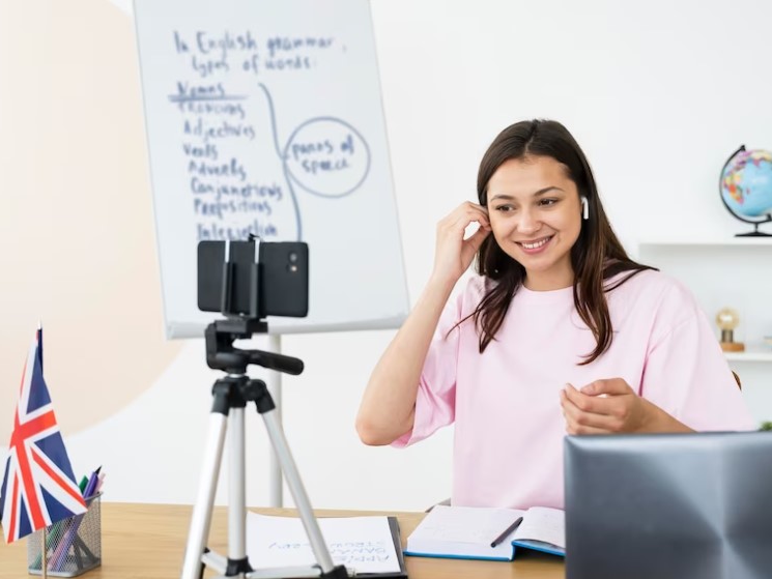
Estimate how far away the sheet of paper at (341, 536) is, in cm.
140.5
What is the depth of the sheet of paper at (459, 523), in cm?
148.9
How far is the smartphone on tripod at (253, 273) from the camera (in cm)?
102.7
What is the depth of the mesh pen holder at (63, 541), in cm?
132.2
